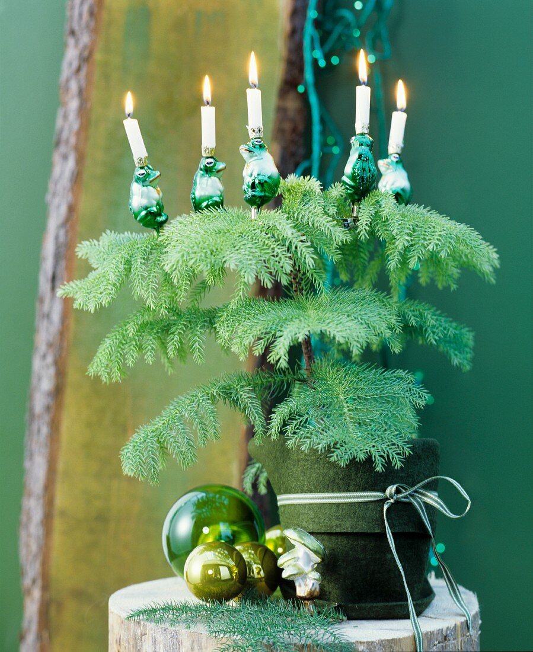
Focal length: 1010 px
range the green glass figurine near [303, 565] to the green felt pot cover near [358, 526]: 0.065 meters
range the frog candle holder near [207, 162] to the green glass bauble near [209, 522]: 0.380 meters
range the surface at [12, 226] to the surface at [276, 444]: 0.604 meters
